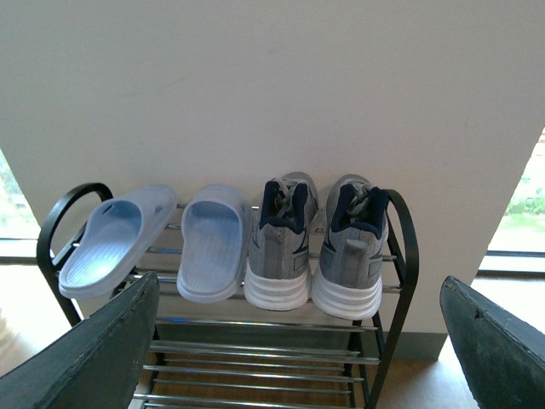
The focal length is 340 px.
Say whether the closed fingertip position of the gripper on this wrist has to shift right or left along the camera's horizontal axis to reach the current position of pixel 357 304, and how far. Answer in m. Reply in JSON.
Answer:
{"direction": "right", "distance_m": 0.086}

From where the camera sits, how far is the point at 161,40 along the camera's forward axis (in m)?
0.477

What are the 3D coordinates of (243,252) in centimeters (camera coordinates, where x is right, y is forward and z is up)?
(-4.0, 47.1, -6.1)

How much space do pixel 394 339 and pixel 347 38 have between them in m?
0.425

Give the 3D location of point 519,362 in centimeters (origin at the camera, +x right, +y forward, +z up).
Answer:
(5.2, 7.0, -3.2)

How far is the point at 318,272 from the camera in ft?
1.309

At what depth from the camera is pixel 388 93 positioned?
0.495m

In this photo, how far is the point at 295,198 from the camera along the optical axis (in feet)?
1.384

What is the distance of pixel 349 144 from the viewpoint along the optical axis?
21.26 inches

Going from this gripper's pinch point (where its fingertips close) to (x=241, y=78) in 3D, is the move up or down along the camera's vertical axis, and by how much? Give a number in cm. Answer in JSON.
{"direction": "up", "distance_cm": 21.3}

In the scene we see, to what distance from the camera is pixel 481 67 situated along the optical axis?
18.53 inches

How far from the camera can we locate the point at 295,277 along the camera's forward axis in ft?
1.337

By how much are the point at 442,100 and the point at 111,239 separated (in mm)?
508

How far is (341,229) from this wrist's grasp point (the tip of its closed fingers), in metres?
0.280

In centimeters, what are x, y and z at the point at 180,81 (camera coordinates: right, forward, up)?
(-13.9, 50.7, 19.1)

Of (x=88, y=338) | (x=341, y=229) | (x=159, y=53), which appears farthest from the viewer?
(x=159, y=53)

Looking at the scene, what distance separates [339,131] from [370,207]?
0.594 feet

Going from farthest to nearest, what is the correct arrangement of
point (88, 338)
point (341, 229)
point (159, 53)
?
point (159, 53) → point (341, 229) → point (88, 338)

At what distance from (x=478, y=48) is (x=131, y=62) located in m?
0.490

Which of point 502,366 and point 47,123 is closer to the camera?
point 502,366

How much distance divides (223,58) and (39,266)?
14.88 inches

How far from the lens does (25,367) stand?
0.062 metres

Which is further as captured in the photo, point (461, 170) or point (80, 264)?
point (461, 170)

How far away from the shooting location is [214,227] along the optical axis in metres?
0.510

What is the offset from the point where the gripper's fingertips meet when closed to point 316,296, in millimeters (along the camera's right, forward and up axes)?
(43, 297, -80)

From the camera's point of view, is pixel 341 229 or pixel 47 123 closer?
pixel 341 229

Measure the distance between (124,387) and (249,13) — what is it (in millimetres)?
477
